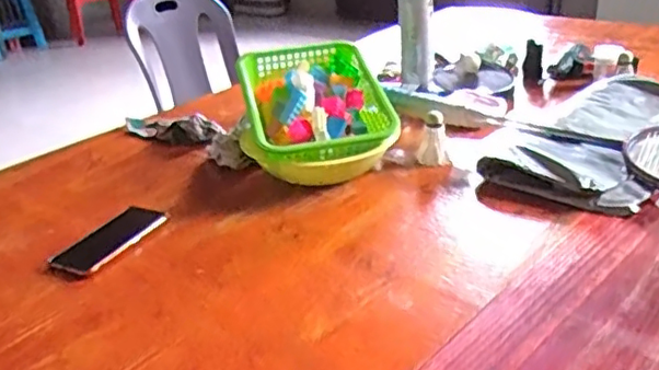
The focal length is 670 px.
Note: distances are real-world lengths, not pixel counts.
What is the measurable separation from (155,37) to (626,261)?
1607 millimetres

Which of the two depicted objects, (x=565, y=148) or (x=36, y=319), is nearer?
(x=36, y=319)

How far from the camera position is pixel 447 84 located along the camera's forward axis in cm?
133.1

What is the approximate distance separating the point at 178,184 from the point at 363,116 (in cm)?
33.3

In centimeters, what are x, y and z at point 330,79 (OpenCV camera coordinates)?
(0.1, -18.7, 118.4)

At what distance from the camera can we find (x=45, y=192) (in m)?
1.108

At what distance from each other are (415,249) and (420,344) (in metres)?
0.191

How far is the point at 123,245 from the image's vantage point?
3.018 feet

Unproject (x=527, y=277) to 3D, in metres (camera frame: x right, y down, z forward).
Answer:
(0.230, 0.108, 0.778)

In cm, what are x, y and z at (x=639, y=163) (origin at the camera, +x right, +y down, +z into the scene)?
(45.1, -3.1, 97.2)

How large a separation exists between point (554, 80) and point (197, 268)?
929mm

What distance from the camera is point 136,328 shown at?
2.468 ft

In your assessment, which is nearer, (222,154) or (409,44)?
(222,154)

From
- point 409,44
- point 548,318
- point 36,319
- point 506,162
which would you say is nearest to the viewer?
point 548,318

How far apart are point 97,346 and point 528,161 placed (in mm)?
639

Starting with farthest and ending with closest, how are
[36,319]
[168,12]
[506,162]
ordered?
[168,12] > [506,162] > [36,319]

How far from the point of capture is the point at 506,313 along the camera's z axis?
2.377 feet

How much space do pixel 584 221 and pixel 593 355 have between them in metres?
0.269

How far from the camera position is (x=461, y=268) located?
2.649 feet

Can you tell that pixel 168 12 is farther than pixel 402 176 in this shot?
Yes

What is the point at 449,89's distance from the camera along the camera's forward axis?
1306 mm

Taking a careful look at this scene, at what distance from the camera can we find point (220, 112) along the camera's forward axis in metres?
1.410

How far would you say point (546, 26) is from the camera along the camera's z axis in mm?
1813
